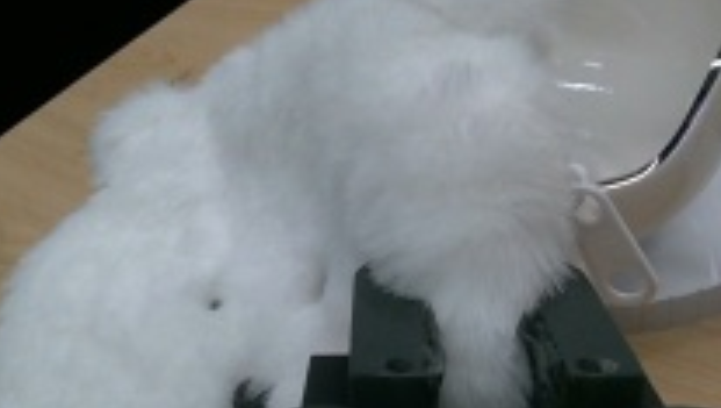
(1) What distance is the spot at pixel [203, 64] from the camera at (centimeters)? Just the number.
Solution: 47.9
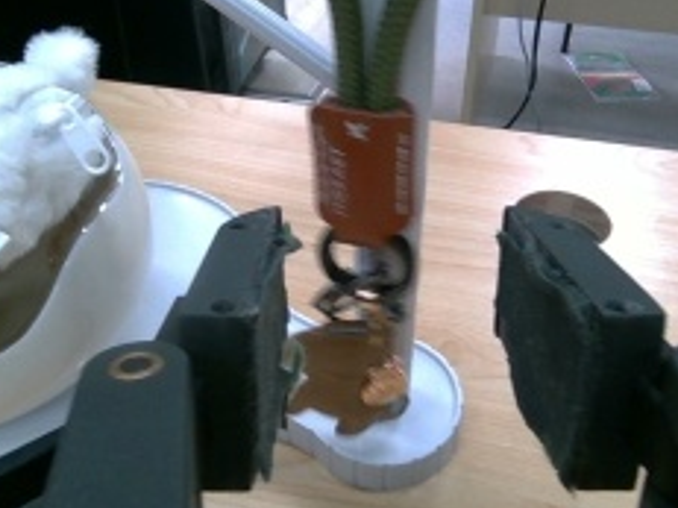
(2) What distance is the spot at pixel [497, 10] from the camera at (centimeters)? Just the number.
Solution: 131.7
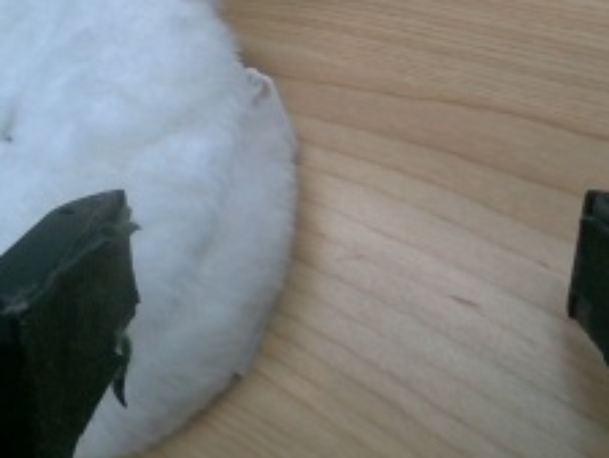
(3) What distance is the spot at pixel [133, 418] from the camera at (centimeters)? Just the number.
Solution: 11.0
